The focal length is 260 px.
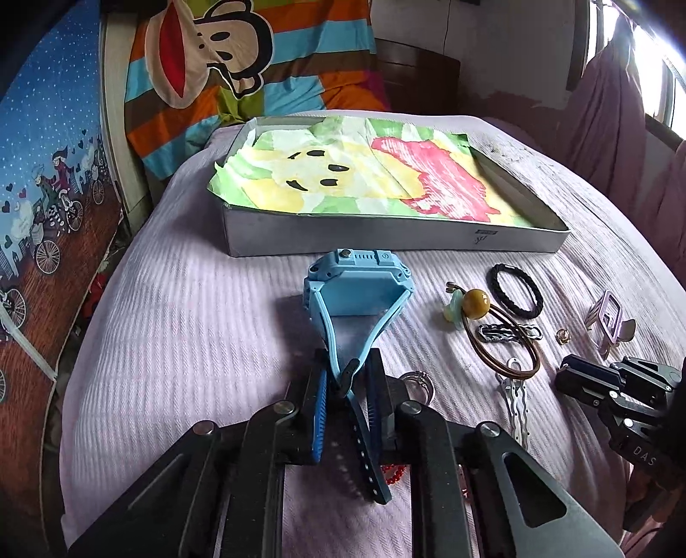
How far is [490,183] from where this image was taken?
0.32m

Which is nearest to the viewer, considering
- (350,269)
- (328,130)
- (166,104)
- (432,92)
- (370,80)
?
(350,269)

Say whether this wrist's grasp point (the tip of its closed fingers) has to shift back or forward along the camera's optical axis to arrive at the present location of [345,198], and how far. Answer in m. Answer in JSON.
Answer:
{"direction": "forward", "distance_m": 0.084}

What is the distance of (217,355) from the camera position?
100mm

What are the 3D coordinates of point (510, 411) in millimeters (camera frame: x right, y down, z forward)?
(87, 64, 106)

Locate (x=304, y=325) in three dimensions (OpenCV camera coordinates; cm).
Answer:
(-1.9, 1.7, 12.5)

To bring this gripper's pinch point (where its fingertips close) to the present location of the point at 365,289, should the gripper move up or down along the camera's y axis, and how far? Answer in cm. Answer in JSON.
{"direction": "up", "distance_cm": 3.5}

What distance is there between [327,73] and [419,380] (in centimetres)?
139.0

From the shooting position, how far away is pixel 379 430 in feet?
0.23

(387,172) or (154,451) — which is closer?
(154,451)

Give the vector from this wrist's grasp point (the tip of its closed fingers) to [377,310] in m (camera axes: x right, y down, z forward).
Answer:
(0.017, -0.024, 0.004)

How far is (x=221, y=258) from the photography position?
14.2 centimetres

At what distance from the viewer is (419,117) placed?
1.493 feet

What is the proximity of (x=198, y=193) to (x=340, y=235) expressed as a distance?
0.14m

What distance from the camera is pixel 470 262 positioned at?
189 millimetres

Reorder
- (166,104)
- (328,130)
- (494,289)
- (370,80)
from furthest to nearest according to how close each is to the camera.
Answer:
(370,80) → (166,104) → (328,130) → (494,289)

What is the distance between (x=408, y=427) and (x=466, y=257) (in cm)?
15.8

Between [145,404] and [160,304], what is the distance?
51mm

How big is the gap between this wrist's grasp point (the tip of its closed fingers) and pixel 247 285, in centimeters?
6.3

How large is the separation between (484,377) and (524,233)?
5.66 inches

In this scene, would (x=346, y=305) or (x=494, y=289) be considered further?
(x=494, y=289)

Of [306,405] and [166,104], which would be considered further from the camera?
[166,104]

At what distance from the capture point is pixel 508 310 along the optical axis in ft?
0.54

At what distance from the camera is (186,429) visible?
75mm

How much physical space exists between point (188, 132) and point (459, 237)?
1148mm

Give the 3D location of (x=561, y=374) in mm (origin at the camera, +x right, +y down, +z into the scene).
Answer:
(144, 57, 123)

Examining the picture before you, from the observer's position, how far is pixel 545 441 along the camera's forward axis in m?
0.09
